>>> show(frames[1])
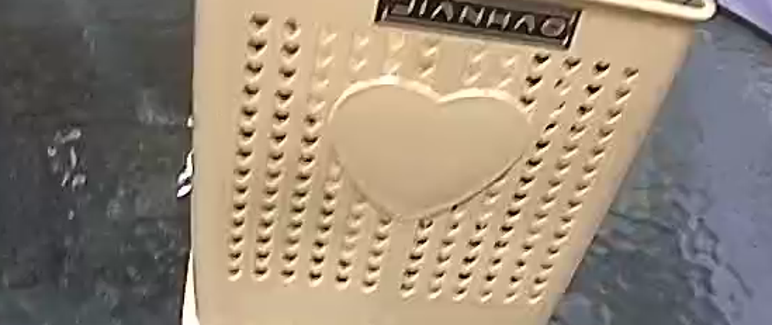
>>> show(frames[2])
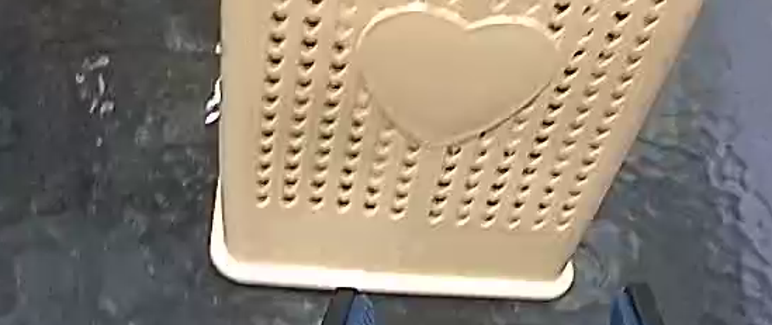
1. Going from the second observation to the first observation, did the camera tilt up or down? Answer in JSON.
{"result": "up"}
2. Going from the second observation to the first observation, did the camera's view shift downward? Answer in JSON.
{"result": "no"}
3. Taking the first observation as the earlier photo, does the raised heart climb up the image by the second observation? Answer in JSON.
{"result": "yes"}
